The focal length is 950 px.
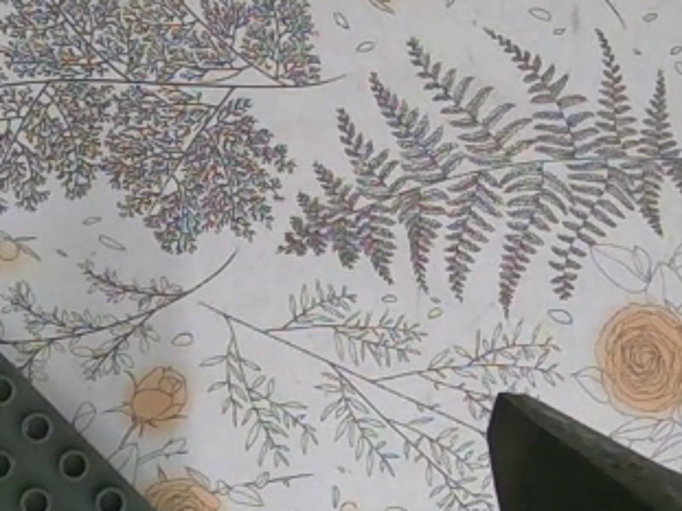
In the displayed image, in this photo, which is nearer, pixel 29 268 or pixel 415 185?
pixel 29 268

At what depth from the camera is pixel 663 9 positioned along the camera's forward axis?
0.369m

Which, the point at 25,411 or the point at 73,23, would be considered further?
the point at 73,23

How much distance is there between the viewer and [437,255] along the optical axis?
0.331 metres

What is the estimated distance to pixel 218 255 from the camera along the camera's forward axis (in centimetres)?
31.0

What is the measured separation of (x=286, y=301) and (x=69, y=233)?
0.075 meters

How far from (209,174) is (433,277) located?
3.32 inches

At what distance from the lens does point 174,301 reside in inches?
11.99

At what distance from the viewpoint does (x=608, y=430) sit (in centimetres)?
34.1

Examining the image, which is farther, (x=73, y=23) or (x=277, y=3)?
(x=277, y=3)

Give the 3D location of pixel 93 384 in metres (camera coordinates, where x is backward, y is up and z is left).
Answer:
(-0.294, -0.041, 0.080)

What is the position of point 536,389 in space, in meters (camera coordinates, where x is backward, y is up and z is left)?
(-0.335, -0.047, -0.066)

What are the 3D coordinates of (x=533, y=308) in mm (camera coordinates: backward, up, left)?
(-339, -19, -66)

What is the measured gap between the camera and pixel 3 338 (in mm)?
288

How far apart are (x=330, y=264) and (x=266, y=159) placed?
4.1cm

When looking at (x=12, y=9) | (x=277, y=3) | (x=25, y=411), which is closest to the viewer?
(x=25, y=411)

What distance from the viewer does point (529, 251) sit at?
0.341 meters

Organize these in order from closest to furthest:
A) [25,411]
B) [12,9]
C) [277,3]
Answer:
[25,411] → [12,9] → [277,3]

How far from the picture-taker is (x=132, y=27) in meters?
0.312

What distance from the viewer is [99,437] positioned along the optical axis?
0.959 ft

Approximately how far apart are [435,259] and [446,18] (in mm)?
86

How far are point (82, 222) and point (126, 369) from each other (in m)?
0.050

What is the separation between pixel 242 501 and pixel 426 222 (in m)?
0.113
